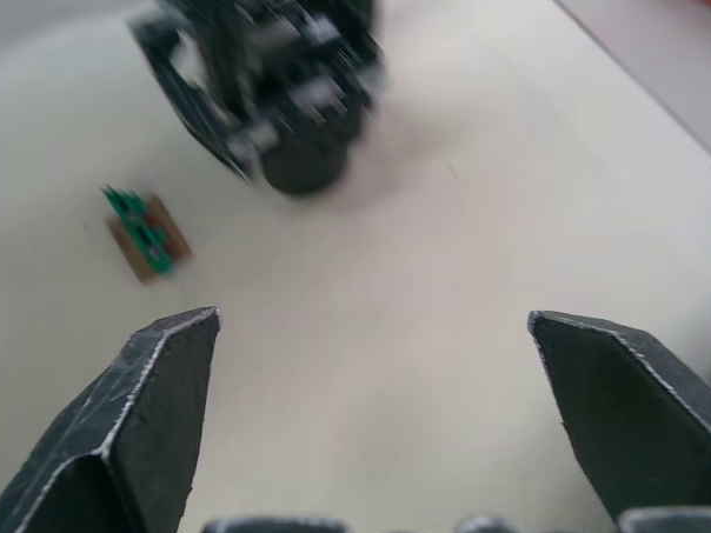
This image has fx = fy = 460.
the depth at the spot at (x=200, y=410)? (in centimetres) 9 centimetres
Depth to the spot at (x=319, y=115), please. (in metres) 0.18 metres
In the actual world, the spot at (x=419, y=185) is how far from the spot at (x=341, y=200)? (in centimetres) 4 centimetres
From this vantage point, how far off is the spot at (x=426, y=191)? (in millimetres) 231 millimetres
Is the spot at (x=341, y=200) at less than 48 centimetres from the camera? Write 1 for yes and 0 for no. 1
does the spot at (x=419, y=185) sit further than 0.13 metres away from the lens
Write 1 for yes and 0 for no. 1
